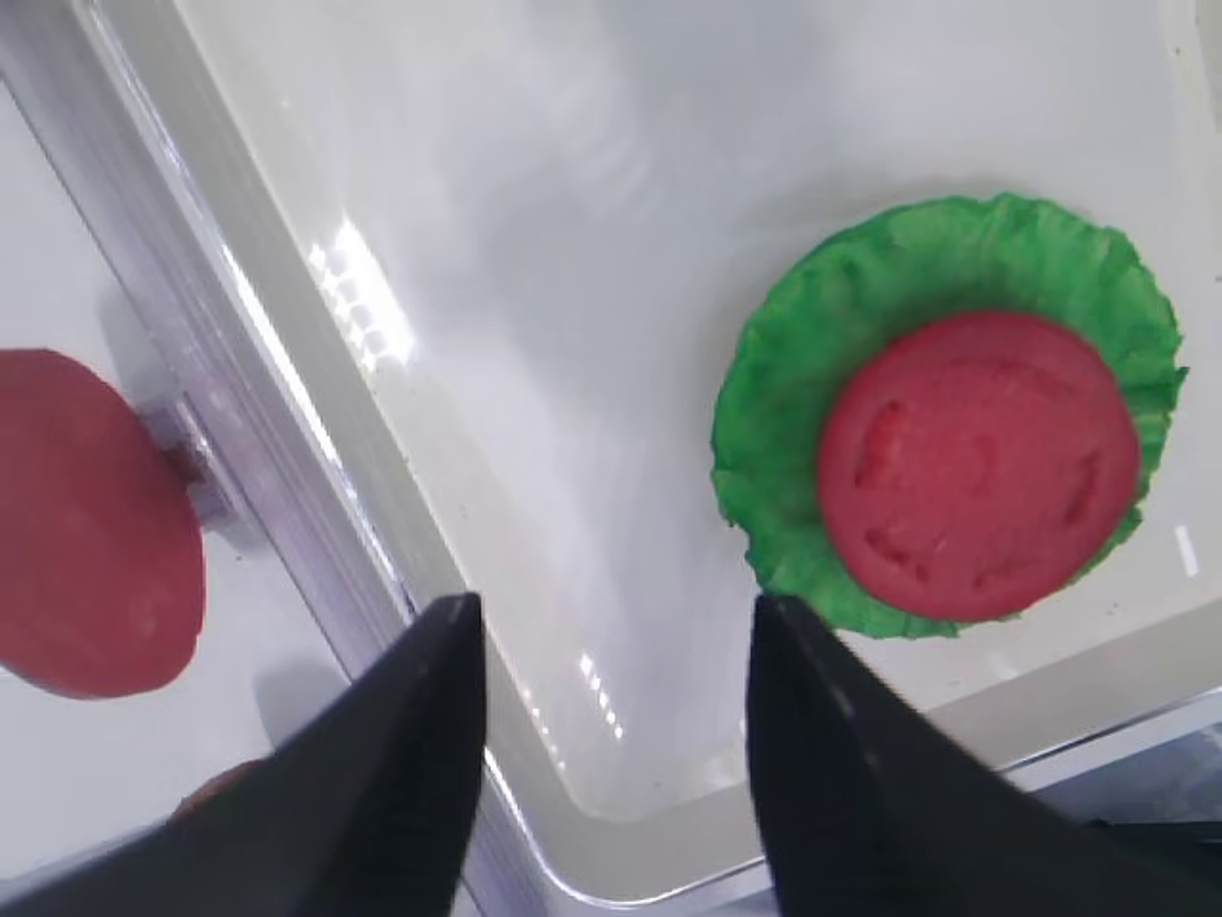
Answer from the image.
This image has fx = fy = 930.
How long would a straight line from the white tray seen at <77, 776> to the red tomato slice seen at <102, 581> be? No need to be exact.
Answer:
117 mm
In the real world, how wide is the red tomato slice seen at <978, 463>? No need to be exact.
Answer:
77 mm
